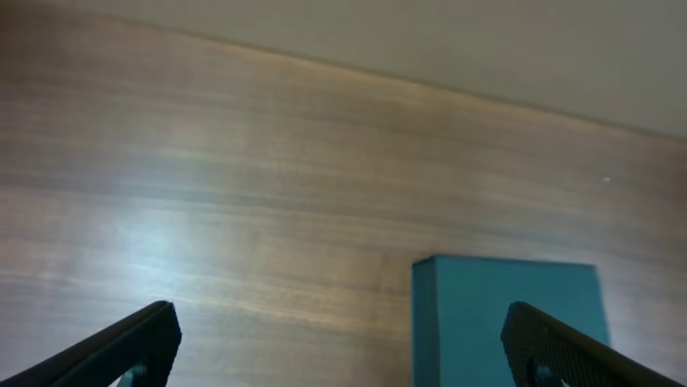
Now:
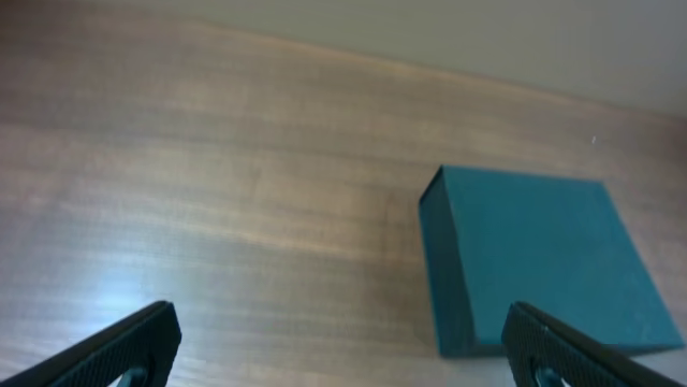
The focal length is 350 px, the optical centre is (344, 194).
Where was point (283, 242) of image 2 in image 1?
[280, 313]
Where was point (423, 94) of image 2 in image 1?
[432, 125]
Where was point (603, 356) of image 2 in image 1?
on the gripper
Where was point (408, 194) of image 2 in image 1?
[404, 254]
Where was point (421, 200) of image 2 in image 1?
[414, 266]
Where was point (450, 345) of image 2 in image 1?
out of view
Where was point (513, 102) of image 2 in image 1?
[528, 133]
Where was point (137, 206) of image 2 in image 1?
[140, 277]
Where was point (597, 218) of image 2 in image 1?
[584, 313]
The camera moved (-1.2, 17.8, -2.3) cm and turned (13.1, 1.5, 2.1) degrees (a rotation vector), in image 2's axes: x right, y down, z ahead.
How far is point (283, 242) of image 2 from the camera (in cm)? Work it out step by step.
Match in image 1: (280, 313)
Lens distortion: small
Corrected for the turn = (280, 313) rotated by (-13.1, -1.5, -2.1) degrees = (269, 416)
Disparity in y = 416 - 242 = 174 px
Pixels from centre = 416 - 194 = 222 px
Depth = (focal length * move down - pixels from centre * move ahead) / disparity = (350 * 17.8 - 222 * (-2.3)) / 174 = (6230 - (-510.6)) / 174 = 6740.6 / 174 = 38.7 cm
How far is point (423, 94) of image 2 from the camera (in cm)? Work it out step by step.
Match in image 1: (432, 125)
Lens distortion: small
Corrected for the turn = (432, 125) rotated by (-13.1, -1.5, -2.1) degrees = (420, 203)
Disparity in y = 203 - 94 = 109 px
Pixels from centre = 203 - 194 = 9 px
Depth = (focal length * move down - pixels from centre * move ahead) / disparity = (350 * 17.8 - 9 * (-2.3)) / 109 = (6230 - (-20.7)) / 109 = 6250.7 / 109 = 57.3 cm
